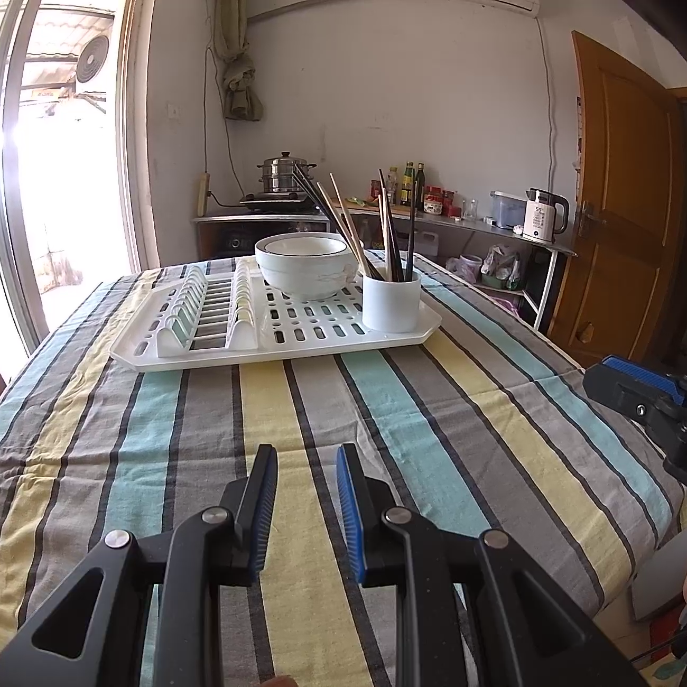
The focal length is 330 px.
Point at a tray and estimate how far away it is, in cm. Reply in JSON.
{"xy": [197, 321], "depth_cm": 39.5}
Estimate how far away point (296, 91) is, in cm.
134.8
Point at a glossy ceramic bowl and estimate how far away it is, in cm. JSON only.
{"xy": [308, 266], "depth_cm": 38.9}
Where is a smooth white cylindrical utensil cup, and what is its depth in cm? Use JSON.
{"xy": [391, 304], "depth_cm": 34.0}
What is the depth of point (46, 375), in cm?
30.7
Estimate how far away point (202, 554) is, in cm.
6.2
